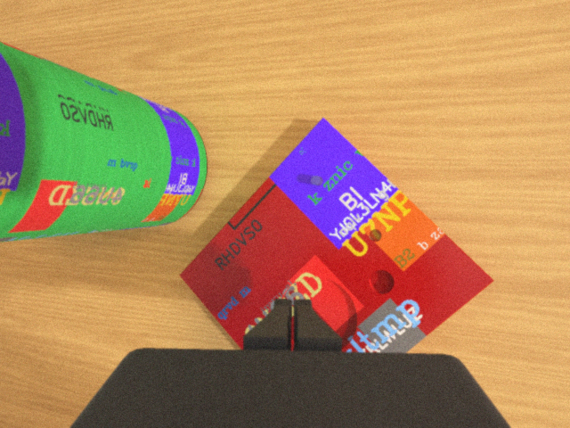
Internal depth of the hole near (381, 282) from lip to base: 0.6 cm
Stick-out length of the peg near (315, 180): 0.6 cm
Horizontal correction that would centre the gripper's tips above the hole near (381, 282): 3.4 cm
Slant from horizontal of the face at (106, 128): 90°
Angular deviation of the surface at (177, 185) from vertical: 0°
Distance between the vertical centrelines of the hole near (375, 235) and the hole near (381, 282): 2.1 cm
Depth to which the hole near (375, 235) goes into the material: 0.5 cm
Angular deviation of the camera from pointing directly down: 18°
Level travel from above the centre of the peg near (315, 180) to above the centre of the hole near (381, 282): 5.3 cm
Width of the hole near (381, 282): 1.1 cm
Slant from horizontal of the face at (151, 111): 90°
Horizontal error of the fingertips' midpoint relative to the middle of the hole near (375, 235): 4.1 cm
